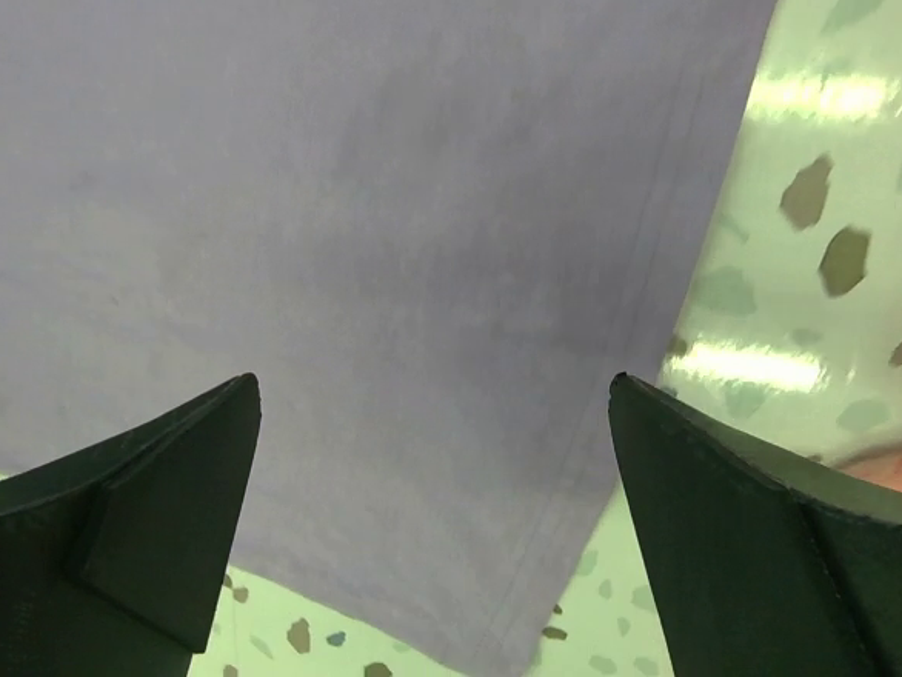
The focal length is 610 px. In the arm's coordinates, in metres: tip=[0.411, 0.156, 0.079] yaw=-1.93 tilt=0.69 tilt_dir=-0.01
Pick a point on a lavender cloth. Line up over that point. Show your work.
Lavender cloth: pixel (400, 177)
Going straight down, the gripper lands at: (486, 326)
Gap right in the image ≈ -0.030 m
Gap up in the image ≈ 0.051 m
Image right, in the arm's axes = (cos(yaw), sin(yaw)) = (cos(-1.93), sin(-1.93)) = (-0.352, -0.936)
Image up, in the arm's axes = (-sin(yaw), cos(yaw)) = (0.936, -0.352)
Move = gap right × image right + gap up × image up = -0.030 × (-0.352, -0.936) + 0.051 × (0.936, -0.352) = (0.058, 0.010) m
Target = tip + move = (0.411, 0.156) + (0.058, 0.010) = (0.469, 0.166) m
Length of the move = √(0.058² + 0.010²) = 0.059 m
Lined up before the move (within 0.02 m)? 0.059 ≥ 0.02, so no
